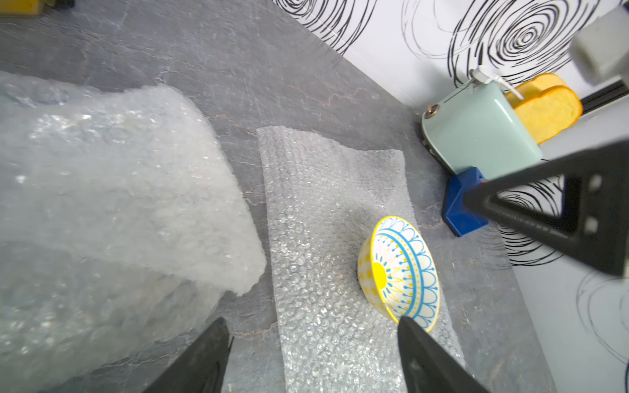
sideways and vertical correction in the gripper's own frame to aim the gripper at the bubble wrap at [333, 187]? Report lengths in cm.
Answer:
Right by 2.8 cm; down by 3.5 cm
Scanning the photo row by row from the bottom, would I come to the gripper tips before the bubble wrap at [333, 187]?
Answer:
Yes
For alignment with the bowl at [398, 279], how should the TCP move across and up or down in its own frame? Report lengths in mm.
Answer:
Right by 109 mm; down by 122 mm
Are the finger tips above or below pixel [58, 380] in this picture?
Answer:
Above
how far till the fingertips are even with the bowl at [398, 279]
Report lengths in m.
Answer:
0.142 m
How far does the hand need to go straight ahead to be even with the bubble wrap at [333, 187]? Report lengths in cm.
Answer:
21.1 cm
